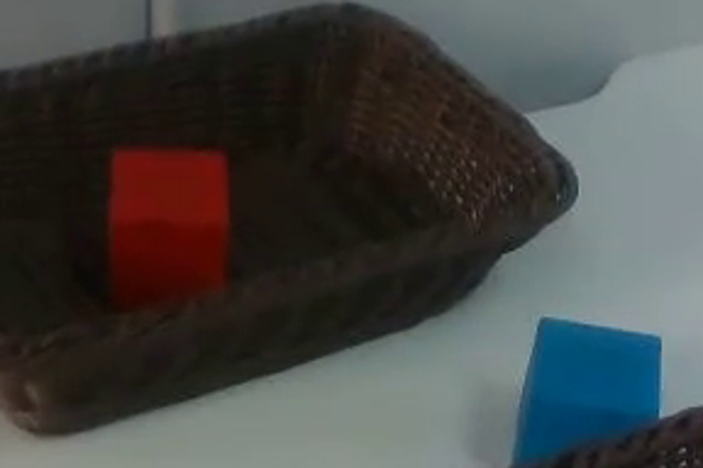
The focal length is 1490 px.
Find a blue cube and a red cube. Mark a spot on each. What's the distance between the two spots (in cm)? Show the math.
Blue cube: at (591, 381), depth ~ 58.0 cm
Red cube: at (169, 223), depth ~ 60.9 cm
Difference in the image plane ~ 17.7 cm
Depth difference = 60.9 - 58.0 = 2.9 cm
Distance = sqrt(difference in the image plane**2 + depth difference**2) = sqrt(17.7**2 + 2.9**2) = 17.9 cm
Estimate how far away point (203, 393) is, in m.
0.634
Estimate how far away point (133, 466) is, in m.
0.602
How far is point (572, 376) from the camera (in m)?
0.582
